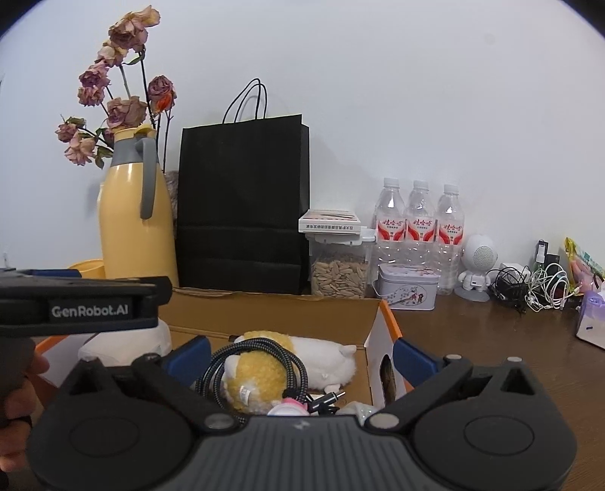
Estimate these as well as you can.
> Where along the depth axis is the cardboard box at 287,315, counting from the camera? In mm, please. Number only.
342
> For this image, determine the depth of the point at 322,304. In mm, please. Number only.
332
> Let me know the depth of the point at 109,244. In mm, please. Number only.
387
